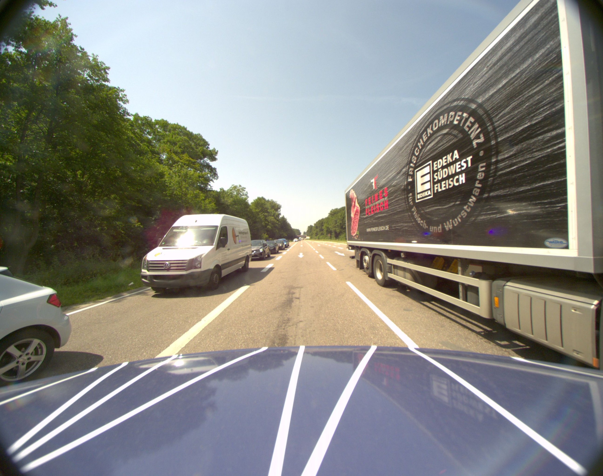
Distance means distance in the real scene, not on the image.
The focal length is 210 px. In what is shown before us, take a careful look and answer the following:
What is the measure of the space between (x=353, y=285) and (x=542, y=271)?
5.38 metres

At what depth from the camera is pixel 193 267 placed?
588 cm

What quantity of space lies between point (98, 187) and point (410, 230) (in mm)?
18237

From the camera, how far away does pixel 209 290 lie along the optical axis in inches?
248

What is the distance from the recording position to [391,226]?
5.19m

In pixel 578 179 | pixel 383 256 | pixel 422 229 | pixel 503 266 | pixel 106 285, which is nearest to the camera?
pixel 578 179

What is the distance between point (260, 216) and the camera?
57.1 metres

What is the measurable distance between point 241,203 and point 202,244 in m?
47.1

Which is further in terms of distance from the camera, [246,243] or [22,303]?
[246,243]

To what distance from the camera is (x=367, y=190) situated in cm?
686

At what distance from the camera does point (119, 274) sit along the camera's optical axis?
9.59 metres

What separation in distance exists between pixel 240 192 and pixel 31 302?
69.5m

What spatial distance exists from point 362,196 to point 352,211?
1.58 meters

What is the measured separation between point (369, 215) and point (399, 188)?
212cm

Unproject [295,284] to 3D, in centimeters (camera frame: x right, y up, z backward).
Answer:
(-25, -160, -770)

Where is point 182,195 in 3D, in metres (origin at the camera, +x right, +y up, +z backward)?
(-14.56, 5.39, -25.58)

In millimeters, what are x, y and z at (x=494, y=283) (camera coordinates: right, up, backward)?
(2937, -655, -3242)

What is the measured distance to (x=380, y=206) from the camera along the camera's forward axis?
586 centimetres

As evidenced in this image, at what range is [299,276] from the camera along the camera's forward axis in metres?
9.22

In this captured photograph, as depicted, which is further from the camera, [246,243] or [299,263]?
[299,263]

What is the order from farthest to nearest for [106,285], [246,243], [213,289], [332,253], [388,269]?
[332,253] → [246,243] → [106,285] → [213,289] → [388,269]

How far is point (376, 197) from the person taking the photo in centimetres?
598
